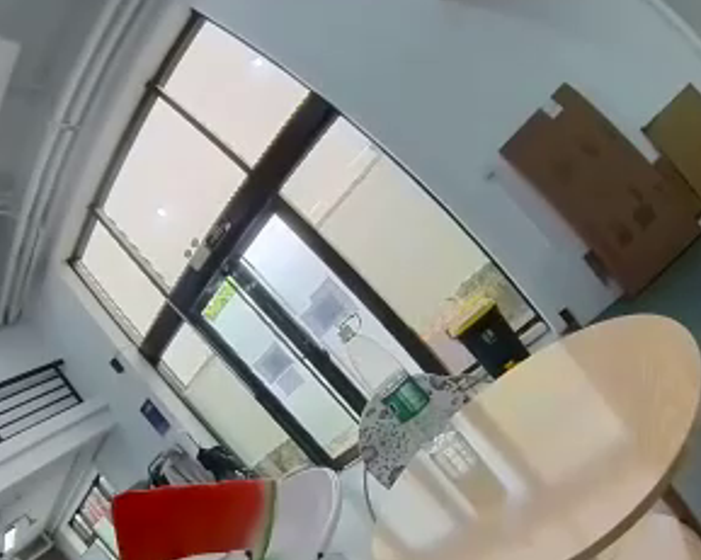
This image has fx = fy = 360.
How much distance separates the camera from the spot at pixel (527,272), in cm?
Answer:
257.4 cm
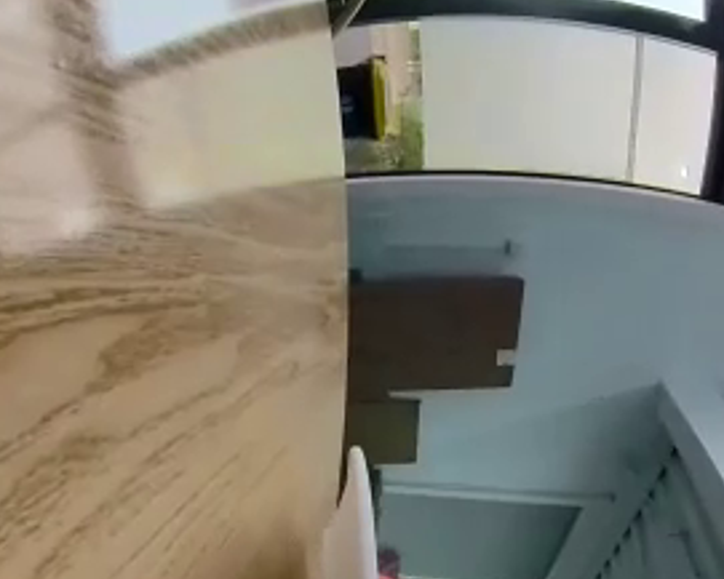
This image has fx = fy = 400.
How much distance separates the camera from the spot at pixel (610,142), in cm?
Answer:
224.3 cm
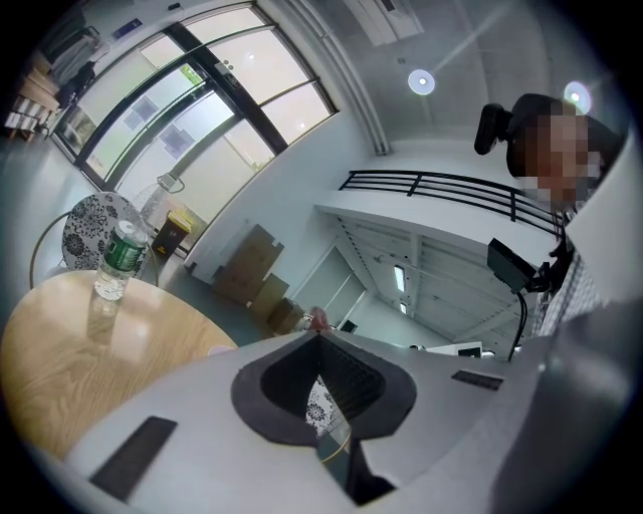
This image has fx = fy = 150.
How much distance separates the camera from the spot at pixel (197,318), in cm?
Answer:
40.0 cm
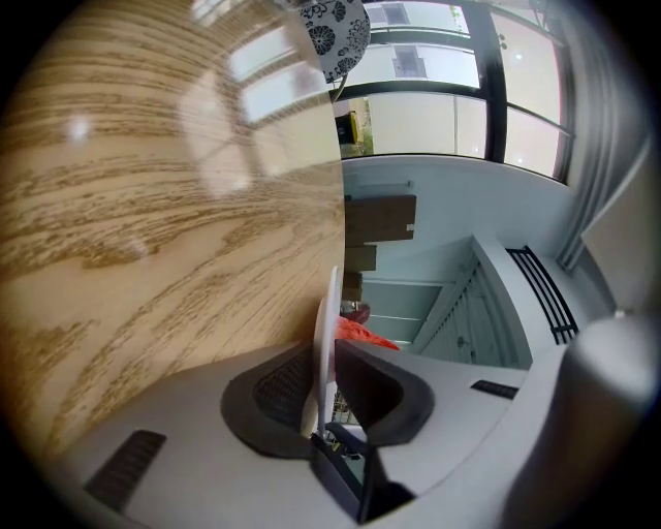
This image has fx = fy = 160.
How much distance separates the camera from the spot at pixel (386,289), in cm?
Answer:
314.6 cm
